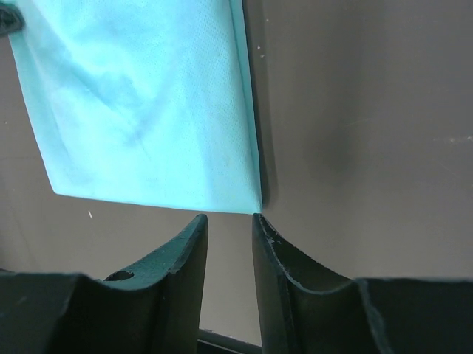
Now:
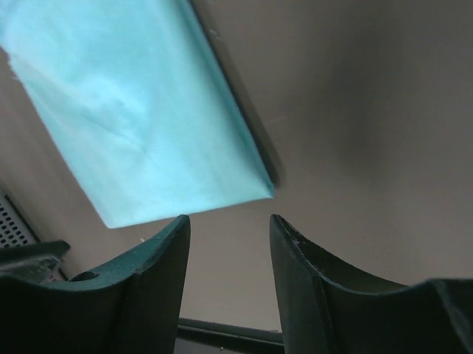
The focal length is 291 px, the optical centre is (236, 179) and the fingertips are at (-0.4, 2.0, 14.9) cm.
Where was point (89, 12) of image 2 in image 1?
out of view
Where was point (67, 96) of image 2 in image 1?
[62, 46]
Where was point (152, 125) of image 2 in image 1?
[156, 113]
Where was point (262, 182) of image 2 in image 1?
[256, 199]
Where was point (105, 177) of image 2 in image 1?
[76, 143]
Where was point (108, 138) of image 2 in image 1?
[98, 107]
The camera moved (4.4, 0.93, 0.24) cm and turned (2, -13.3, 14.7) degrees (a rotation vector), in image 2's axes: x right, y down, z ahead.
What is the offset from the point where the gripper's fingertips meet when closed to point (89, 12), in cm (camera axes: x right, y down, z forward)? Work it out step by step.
Same point in image 1: out of view, so can't triangulate
Depth ≈ 17.6 cm
Right of the camera ≈ -9.1 cm
Down from the camera ≈ -10.3 cm
Offset = (right, down, depth) - fingertips = (-9.1, -10.3, 17.6) - (-0.4, 2.0, 14.9) = (-8.7, -12.3, 2.7) cm
Between the fingers? no
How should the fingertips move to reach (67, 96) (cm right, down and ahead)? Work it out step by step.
Same point in image 1: (62, 46)
Lens distortion: small
Without the rotation = (62, 46) rotated by (-2, 13.3, -14.7) degrees = (122, 106)
Disparity in x = 122 - 67 = 55 px
Pixels from centre = 122 - 236 = -114 px
Depth = (focal length · move right - pixels from centre · move ahead) / disparity = (291 · 4.4 - (-114) · 0.24) / 55 = (1280.4 - (-27.36)) / 55 = 1307.76 / 55 = 23.8 cm
Right of the camera ≈ -14.0 cm
Down from the camera ≈ -6.9 cm
Offset = (right, down, depth) - fingertips = (-14.0, -6.9, 23.8) - (-0.4, 2.0, 14.9) = (-13.6, -8.9, 8.9) cm
Between the fingers? no
